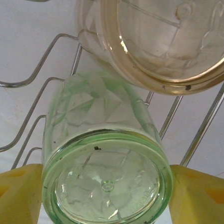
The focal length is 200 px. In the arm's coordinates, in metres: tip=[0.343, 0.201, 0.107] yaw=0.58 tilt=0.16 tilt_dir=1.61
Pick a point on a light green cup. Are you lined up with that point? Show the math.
Light green cup: at (106, 179)
Going straight down, the gripper lands at: (105, 174)
Offset right in the picture ~ -0.001 m
Offset up in the picture ~ 0.006 m (measured parallel to the ground, though from here the point appears below the landing spot)
Picture right, in the arm's axes = (cos(yaw), sin(yaw)) = (cos(0.58), sin(0.58)) = (0.836, 0.548)
Picture up, in the arm's axes = (-sin(yaw), cos(yaw)) = (-0.548, 0.836)
Move = offset right * picture right + offset up * picture up = -0.001 * (0.836, 0.548) + 0.006 * (-0.548, 0.836) = (-0.004, 0.004) m
Goal = tip + move = (0.343, 0.201) + (-0.004, 0.004) = (0.339, 0.205) m
Length of the move = sqrt((-0.004)**2 + 0.004**2) = 0.006 m
Lined up (within 0.02 m)? 0.006 < 0.02, so yes
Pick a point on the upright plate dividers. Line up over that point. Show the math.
Upright plate dividers: at (3, 84)
Going straight down, the gripper lands at: (105, 174)
Offset right in the picture ~ -0.079 m
Offset up in the picture ~ 0.024 m
Picture right, in the arm's axes = (cos(yaw), sin(yaw)) = (cos(0.58), sin(0.58)) = (0.836, 0.548)
Picture up, in the arm's axes = (-sin(yaw), cos(yaw)) = (-0.548, 0.836)
Move = offset right * picture right + offset up * picture up = -0.079 * (0.836, 0.548) + 0.024 * (-0.548, 0.836) = (-0.079, -0.023) m
Goal = tip + move = (0.343, 0.201) + (-0.079, -0.023) = (0.264, 0.178) m
Length of the move = sqrt((-0.079)**2 + (-0.023)**2) = 0.082 m
Lined up before moving (within 0.02 m)? 0.082 >= 0.02, so no
